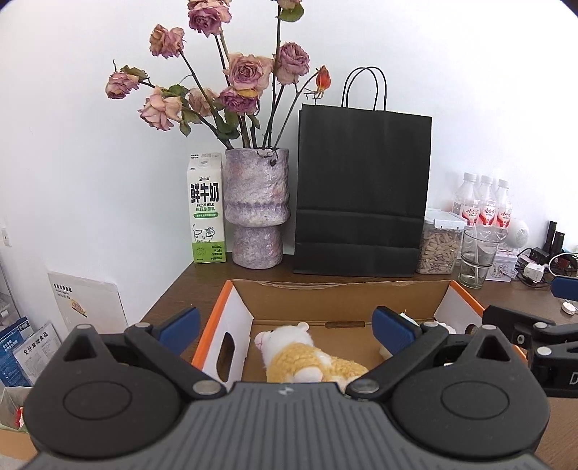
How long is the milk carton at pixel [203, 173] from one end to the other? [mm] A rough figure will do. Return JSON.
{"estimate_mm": 236}
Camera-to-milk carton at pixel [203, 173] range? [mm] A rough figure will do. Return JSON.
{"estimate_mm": 521}
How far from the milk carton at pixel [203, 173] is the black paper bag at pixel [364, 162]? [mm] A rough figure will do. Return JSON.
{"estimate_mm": 319}
